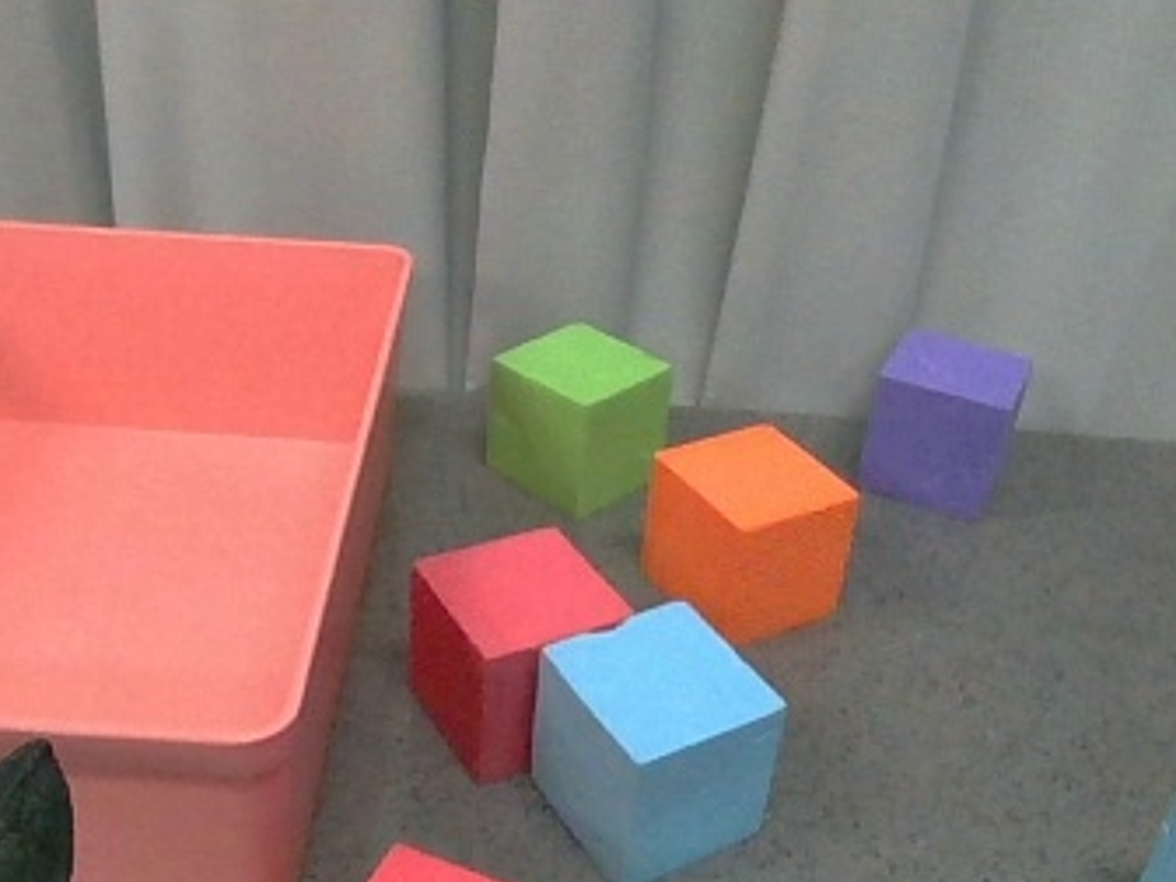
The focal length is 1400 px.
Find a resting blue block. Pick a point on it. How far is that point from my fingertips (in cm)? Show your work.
Where the fingertips would meet: at (658, 796), depth ≈ 10.2 cm
Resting blue block: at (652, 722), depth ≈ 43.1 cm
Forward = object depth − fingertip depth = 43.1 − 10.2 = 32.9 cm
Right of the fingertips ≈ 3.2 cm
Down from the fingertips ≈ 3.7 cm
Straight-line distance = √(forward² + right² + down²) = √(32.9² + 3.2² + 3.7²) = 33.3 cm
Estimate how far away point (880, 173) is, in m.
0.65
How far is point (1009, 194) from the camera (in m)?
0.67
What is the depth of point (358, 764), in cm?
49.4
